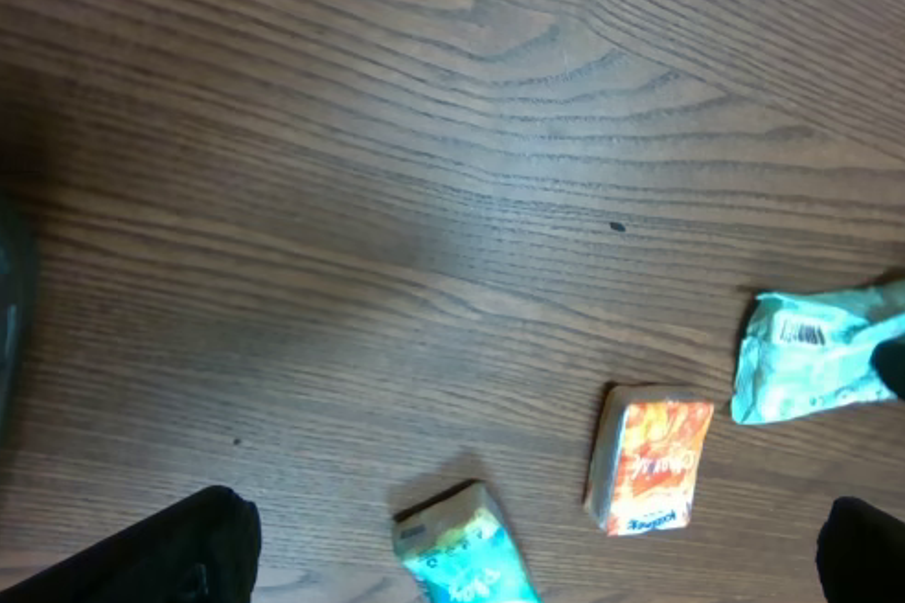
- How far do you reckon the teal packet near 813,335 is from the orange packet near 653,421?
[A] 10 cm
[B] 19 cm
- [A] 10 cm
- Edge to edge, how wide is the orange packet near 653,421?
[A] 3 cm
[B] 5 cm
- [B] 5 cm
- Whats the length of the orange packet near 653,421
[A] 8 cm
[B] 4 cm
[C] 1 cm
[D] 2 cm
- [A] 8 cm
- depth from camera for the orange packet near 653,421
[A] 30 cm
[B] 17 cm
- [A] 30 cm
